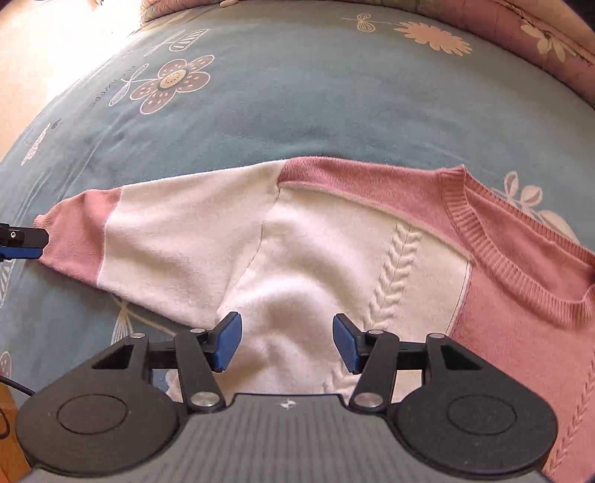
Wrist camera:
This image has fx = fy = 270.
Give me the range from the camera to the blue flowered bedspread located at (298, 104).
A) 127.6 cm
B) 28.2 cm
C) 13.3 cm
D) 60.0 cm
B) 28.2 cm
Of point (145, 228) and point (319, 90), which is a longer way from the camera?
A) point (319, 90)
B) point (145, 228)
A) point (319, 90)
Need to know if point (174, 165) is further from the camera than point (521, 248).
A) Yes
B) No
A) Yes
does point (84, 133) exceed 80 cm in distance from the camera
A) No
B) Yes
A) No
